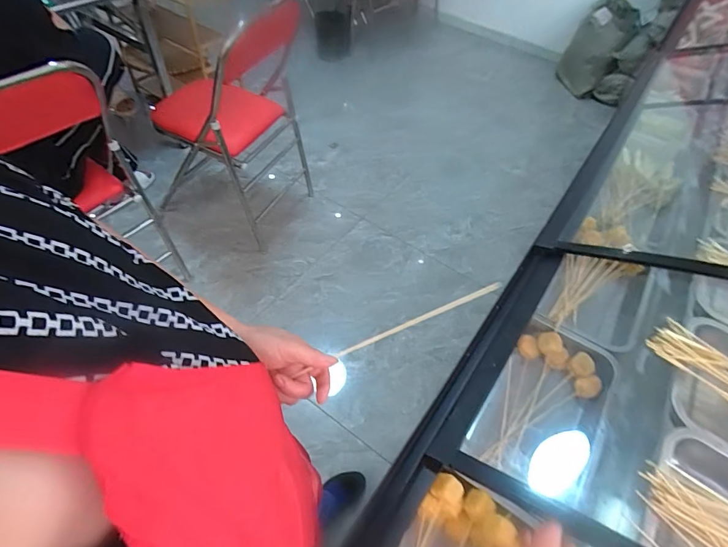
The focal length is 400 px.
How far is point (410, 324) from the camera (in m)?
0.44
